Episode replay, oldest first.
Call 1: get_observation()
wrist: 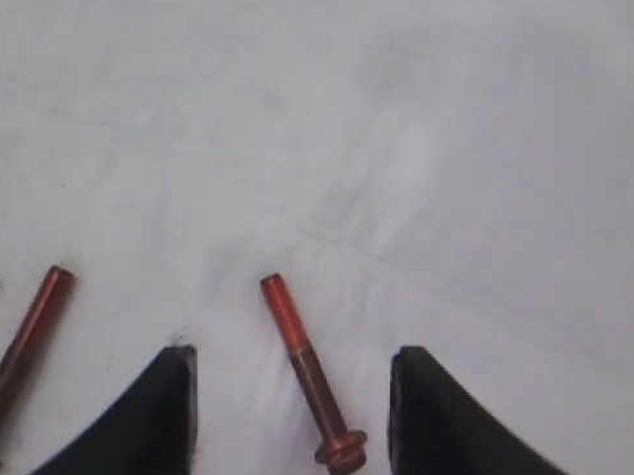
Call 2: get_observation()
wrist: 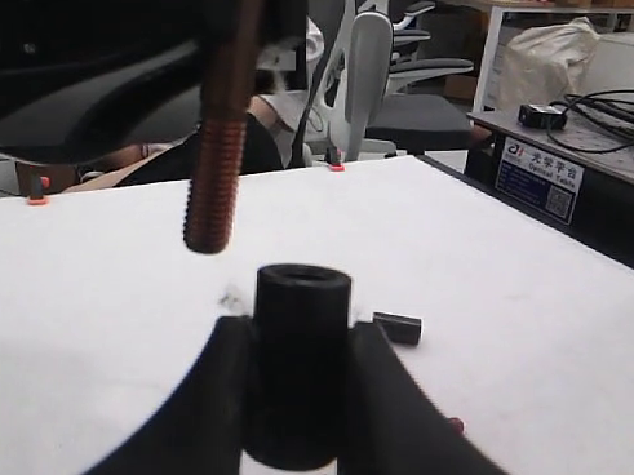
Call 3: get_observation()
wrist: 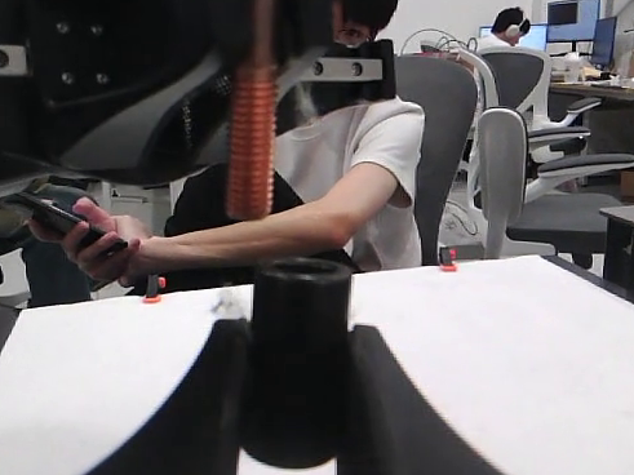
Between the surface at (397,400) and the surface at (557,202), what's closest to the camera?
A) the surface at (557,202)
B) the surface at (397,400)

B) the surface at (397,400)

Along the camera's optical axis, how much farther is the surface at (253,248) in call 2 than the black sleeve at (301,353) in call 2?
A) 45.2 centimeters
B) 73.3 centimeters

A) 45.2 centimeters

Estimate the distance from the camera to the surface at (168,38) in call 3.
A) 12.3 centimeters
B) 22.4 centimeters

A) 12.3 centimeters

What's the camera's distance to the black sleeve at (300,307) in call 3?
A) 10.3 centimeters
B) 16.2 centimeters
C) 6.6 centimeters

A) 10.3 centimeters

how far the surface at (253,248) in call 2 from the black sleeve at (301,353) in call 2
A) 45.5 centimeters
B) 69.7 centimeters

A) 45.5 centimeters

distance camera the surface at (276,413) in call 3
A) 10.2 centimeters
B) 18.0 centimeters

A) 10.2 centimeters

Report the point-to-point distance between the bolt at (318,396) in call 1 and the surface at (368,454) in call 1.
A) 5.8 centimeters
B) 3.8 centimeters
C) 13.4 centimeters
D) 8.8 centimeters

B) 3.8 centimeters

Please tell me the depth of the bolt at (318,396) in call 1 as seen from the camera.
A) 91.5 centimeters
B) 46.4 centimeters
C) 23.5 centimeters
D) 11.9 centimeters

C) 23.5 centimeters

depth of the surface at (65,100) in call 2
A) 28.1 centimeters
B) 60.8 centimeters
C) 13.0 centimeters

C) 13.0 centimeters

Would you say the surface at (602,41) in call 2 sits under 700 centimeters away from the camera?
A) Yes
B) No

A) Yes

